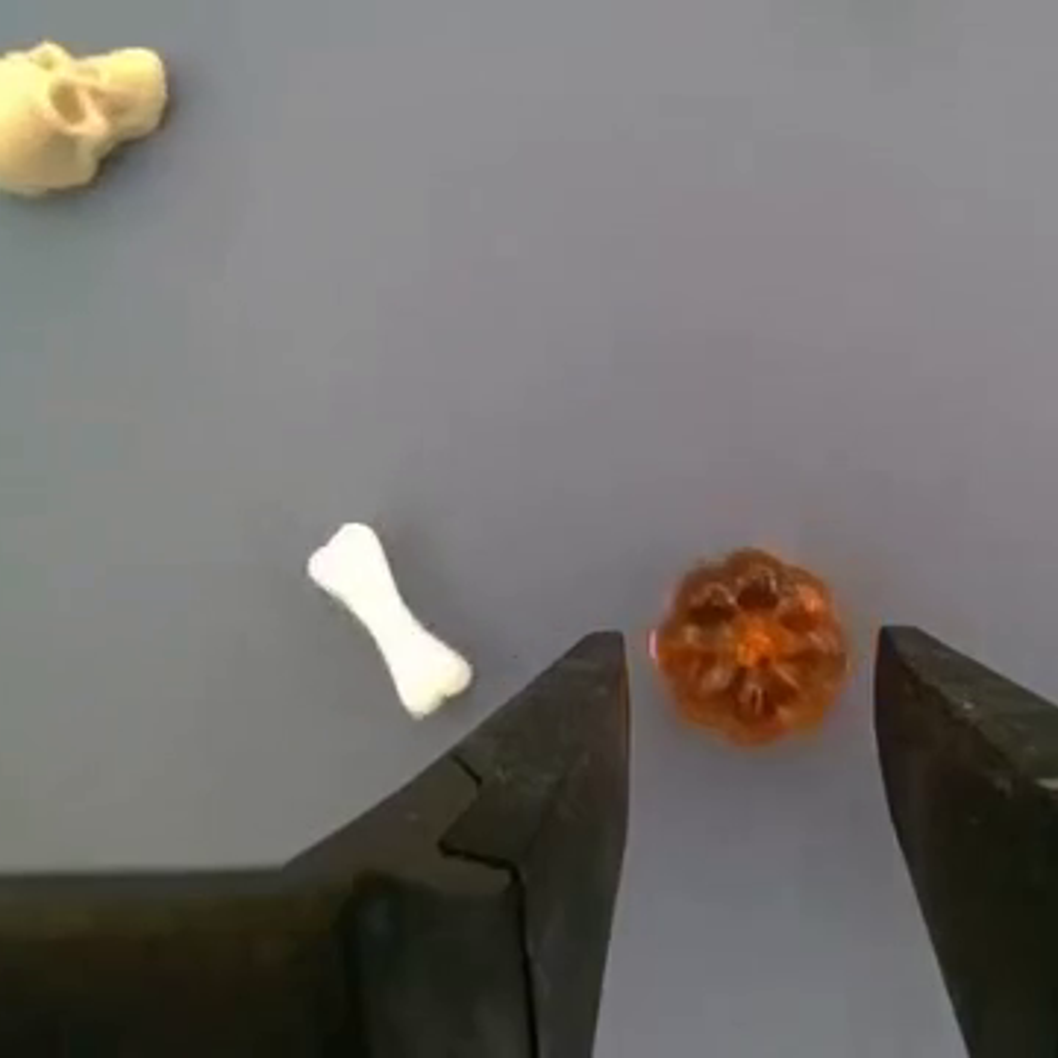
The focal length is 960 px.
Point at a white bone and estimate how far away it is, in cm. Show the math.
Position in the image: (392, 615)
Opposite edges: (330, 537), (449, 702)
Size in the image = sqrt((449 - 330)**2 + (702 - 537)**2) = 203 px
Physical size ~ 2.6 cm
Depth = focal length * physical size / size in the image = 960 * 2.6 / 203 = 12.3 cm
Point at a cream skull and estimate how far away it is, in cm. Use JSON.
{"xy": [54, 116], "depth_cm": 11.2}
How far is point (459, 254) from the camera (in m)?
0.122
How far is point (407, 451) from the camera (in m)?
0.123
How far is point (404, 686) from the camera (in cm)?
12.0
